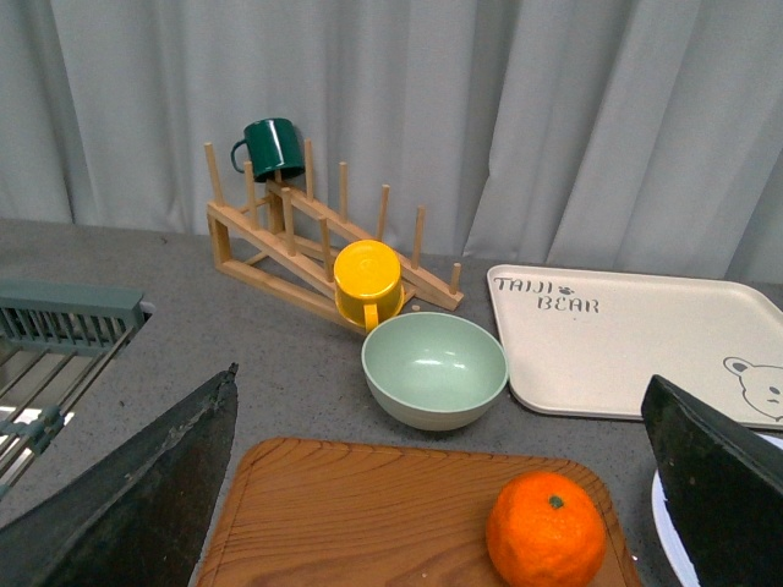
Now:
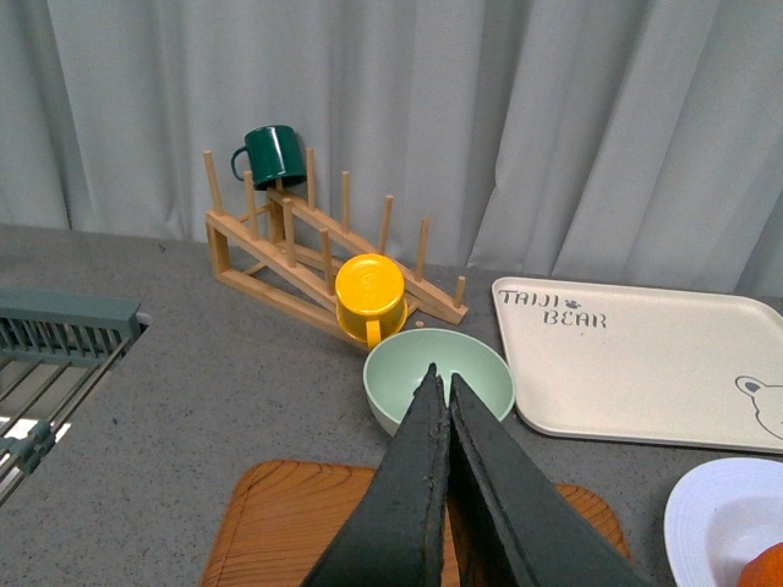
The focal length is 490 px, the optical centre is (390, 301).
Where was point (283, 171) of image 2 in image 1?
[281, 163]
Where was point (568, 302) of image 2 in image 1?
[561, 289]
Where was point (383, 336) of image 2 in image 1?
[380, 320]
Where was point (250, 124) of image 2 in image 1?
[249, 117]
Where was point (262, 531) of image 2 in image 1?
[266, 502]
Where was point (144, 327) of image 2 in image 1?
[148, 315]
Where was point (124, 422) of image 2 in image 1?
[130, 404]
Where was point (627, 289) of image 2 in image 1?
[619, 276]
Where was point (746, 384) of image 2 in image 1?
[734, 364]
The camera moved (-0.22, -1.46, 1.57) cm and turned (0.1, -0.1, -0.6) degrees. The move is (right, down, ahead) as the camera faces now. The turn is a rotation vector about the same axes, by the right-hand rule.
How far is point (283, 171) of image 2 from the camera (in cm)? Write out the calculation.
Match in image 1: (281, 163)
Lens distortion: small
Corrected for the turn = (281, 163) rotated by (-0.1, 0.1, 0.6) degrees = (283, 163)
Shift in y = 163 - 171 = -8 px, too small to triangulate
Estimated depth ~ 62.7 cm
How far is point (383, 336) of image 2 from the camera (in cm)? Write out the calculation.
Match in image 1: (380, 320)
Lens distortion: small
Corrected for the turn = (380, 320) rotated by (-0.1, 0.1, 0.6) degrees = (381, 321)
Shift in y = 321 - 336 = -15 px
Pixels from centre = 321 - 301 = 20 px
Depth = (focal length * move down - pixels from centre * move ahead) / shift = (490 * (-1.46) - 20 * 1.57) / (-15) = (-715.4 - 31.4) / (-15) = -746.8 / (-15) = 49.8 cm
